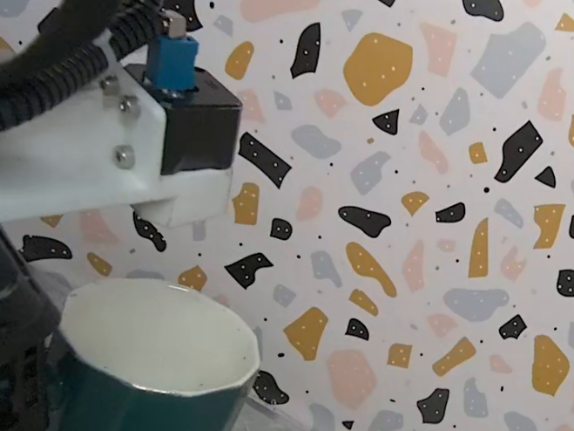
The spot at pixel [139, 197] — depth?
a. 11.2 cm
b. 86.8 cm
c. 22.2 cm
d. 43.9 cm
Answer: c
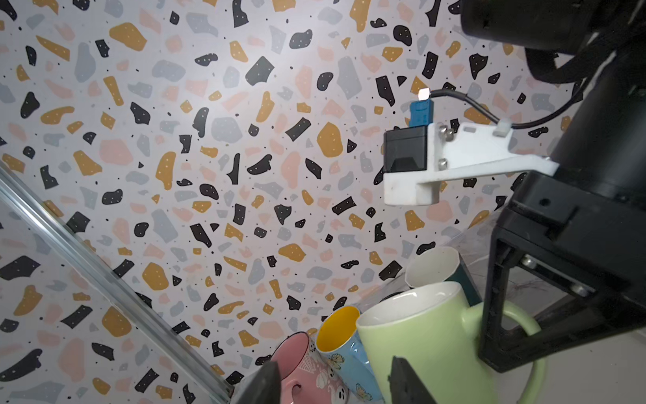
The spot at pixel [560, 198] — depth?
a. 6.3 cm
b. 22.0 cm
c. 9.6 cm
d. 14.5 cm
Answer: c
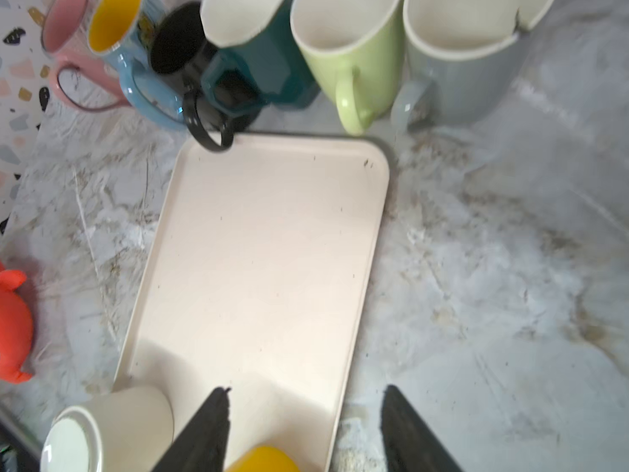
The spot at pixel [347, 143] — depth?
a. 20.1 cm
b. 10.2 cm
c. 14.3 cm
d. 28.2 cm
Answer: d
